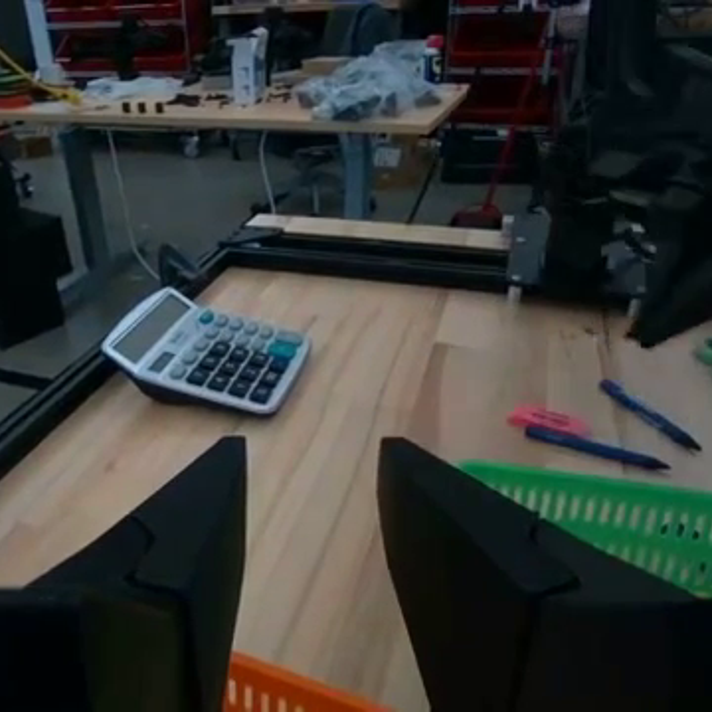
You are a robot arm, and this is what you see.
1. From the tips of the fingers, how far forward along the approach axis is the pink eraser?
31.6 cm
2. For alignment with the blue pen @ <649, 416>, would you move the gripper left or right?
Right
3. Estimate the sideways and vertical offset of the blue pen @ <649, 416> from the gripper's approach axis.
25.6 cm right, 13.1 cm down
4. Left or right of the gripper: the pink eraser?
Right
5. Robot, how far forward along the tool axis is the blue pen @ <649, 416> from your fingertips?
30.8 cm
